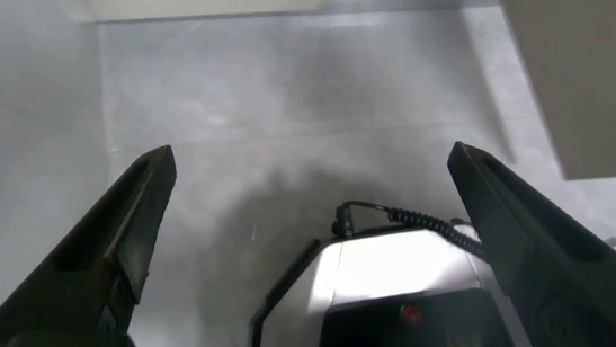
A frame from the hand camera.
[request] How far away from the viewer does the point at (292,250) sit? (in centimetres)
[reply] 78.9
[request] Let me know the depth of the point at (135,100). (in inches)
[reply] 28.7
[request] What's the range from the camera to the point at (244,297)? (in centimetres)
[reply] 77.4
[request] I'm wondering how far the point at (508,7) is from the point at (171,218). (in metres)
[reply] 0.815
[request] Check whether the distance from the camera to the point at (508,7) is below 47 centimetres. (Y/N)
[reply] N
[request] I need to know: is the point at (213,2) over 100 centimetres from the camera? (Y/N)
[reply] N
